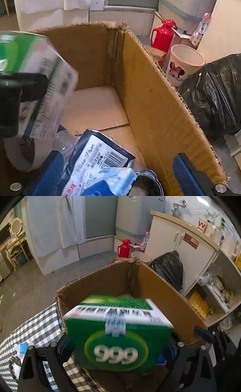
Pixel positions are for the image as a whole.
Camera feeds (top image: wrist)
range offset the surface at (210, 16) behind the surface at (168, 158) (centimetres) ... 65.4
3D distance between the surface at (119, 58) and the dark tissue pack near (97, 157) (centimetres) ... 17.2
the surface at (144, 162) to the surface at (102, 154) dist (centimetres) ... 8.6
